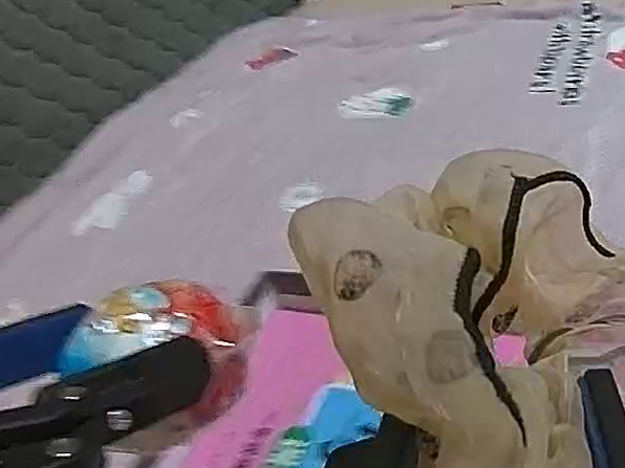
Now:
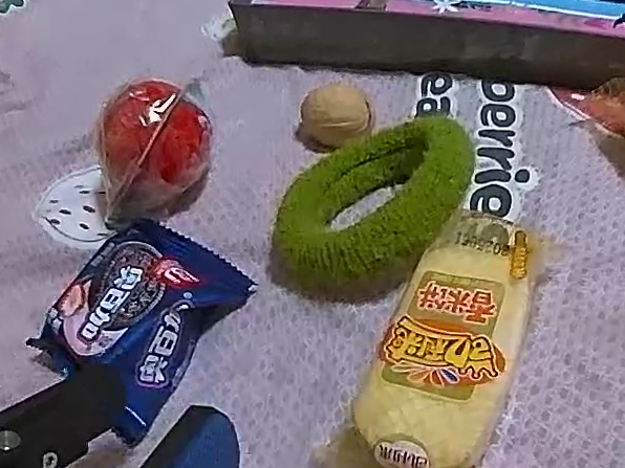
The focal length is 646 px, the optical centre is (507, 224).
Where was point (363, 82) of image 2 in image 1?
out of view
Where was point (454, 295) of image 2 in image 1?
out of view
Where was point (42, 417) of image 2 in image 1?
moved
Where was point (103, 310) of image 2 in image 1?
out of view
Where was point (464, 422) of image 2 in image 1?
out of view
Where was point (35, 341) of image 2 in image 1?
out of view
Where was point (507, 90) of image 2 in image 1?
out of view
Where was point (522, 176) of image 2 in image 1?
out of view
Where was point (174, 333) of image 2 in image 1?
out of view
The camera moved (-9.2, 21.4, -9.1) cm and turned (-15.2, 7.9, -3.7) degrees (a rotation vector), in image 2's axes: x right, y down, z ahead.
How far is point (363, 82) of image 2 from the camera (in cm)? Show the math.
Same point in image 1: out of view, so can't triangulate
Estimated depth: about 31.6 cm
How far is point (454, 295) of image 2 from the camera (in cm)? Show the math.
Same point in image 1: out of view, so can't triangulate
Estimated depth: about 19.2 cm
